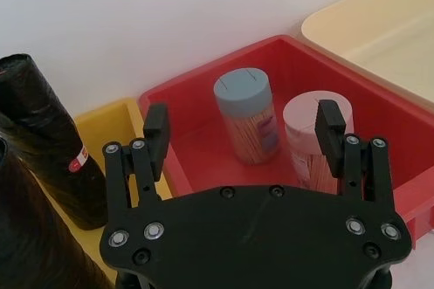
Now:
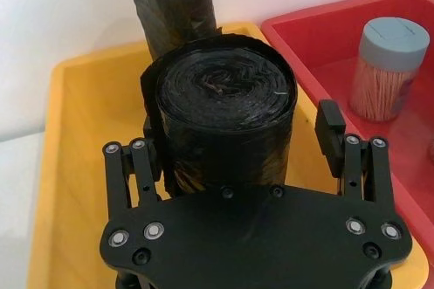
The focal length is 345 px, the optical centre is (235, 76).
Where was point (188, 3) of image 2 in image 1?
[13, 105]
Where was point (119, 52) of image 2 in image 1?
hidden
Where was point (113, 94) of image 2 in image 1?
hidden
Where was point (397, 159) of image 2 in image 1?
hidden
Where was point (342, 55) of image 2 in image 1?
hidden
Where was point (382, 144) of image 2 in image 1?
on the gripper
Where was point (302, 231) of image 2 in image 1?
on the gripper
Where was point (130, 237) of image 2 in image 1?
on the gripper
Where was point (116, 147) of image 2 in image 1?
on the gripper
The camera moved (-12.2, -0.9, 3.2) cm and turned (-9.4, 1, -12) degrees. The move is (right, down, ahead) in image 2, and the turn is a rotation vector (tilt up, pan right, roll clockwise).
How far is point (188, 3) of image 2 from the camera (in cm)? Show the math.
Same point in image 1: (13, 105)
Lens distortion: small
Without the rotation = (13, 105) rotated by (9.4, -1, 12) degrees = (7, 0)
Parallax in x = 7 - 188 = -181 px
Pixels from centre = 7 - 235 = -228 px
Depth = (focal length * move right - pixels from centre * move ahead) / parallax = (345 * (-12.2) - (-228) * 3.2) / (-181) = (-4209 - (-729.6)) / (-181) = -3479.4 / (-181) = 19.2 cm
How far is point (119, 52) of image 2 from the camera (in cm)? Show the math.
Same point in image 1: hidden, so can't triangulate
Estimated depth ≈ 29.6 cm
